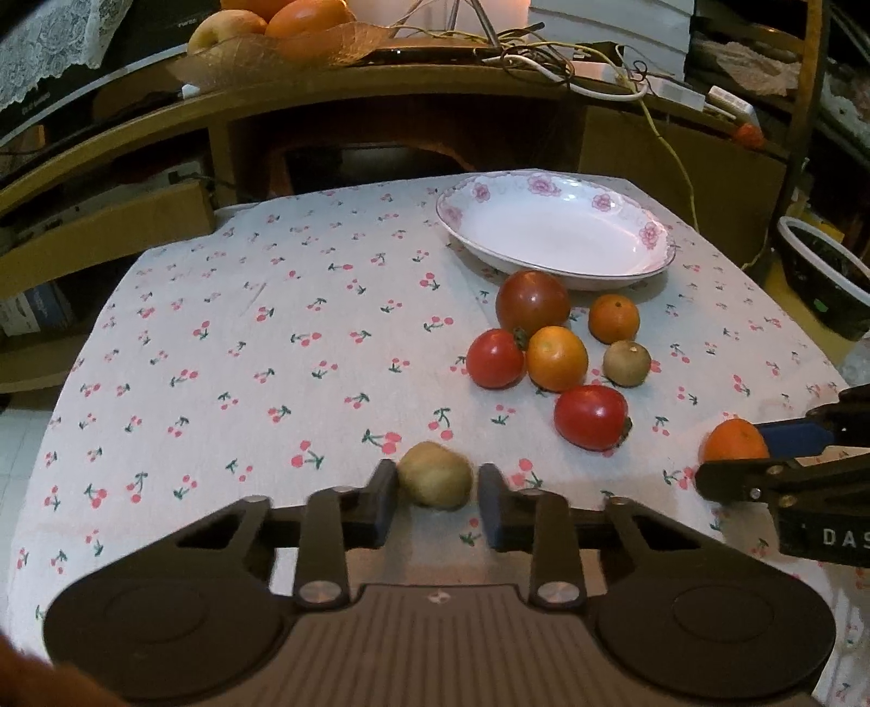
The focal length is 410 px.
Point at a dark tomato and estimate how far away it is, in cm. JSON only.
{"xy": [532, 302], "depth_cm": 20.8}
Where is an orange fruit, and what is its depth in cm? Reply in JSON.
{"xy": [557, 358], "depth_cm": 18.9}
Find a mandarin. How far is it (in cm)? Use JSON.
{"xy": [614, 318], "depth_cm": 21.7}
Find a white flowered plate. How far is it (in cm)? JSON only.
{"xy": [554, 239], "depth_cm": 30.3}
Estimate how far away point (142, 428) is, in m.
0.180
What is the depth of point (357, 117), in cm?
42.2
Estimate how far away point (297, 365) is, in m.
0.216
